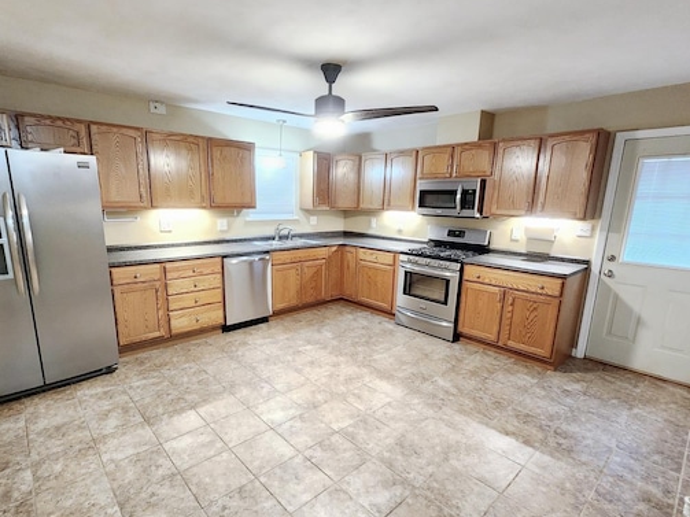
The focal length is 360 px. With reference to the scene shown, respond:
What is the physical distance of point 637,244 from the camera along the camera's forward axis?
3454 mm

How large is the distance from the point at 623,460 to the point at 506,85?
9.56 ft

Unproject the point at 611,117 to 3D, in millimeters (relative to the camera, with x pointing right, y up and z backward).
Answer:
(2373, 1256, -3521)

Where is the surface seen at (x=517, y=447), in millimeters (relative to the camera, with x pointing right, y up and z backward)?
(1096, -1222, -2332)

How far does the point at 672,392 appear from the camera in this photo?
3.17 m

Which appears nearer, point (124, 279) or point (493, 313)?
point (124, 279)

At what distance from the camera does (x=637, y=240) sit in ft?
11.3

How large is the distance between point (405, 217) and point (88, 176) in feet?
12.4

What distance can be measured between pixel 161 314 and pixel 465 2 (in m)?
3.45

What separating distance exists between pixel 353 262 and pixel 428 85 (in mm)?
2497

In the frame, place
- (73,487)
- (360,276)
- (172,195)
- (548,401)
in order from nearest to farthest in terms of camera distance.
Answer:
1. (73,487)
2. (548,401)
3. (172,195)
4. (360,276)

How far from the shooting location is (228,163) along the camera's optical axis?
4.12 m

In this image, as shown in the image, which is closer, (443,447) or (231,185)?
(443,447)

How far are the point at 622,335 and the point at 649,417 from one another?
97 cm

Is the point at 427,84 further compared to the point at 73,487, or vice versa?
the point at 427,84

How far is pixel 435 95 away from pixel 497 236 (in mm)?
1741

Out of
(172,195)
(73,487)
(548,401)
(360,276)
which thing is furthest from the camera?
(360,276)

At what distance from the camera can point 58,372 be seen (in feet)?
8.75

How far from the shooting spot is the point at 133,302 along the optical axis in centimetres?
328

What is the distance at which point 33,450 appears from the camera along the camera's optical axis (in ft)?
6.56

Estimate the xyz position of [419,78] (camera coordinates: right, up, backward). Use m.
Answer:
(0.59, 1.46, -3.10)

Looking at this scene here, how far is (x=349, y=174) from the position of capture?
5257mm

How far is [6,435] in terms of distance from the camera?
6.94ft
